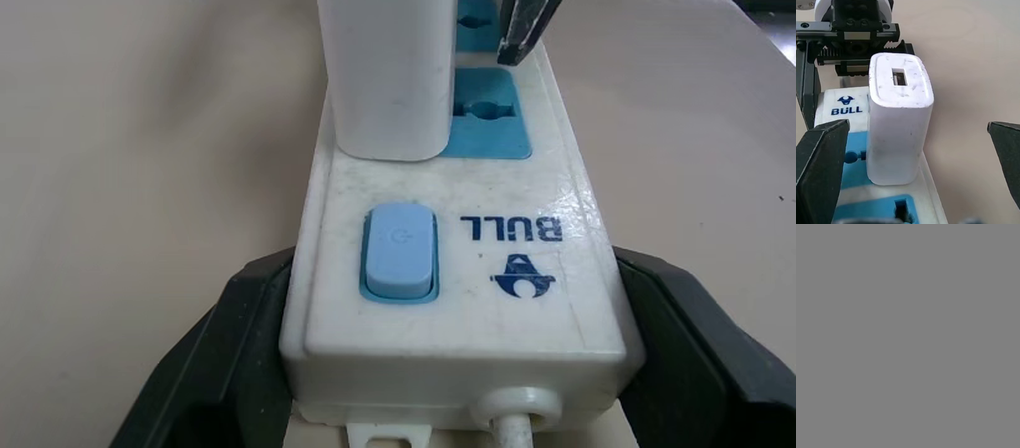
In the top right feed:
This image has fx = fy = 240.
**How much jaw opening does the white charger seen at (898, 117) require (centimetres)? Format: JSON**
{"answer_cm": 2.5}

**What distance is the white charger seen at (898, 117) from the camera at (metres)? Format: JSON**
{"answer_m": 0.091}

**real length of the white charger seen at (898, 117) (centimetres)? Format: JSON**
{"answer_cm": 6.4}

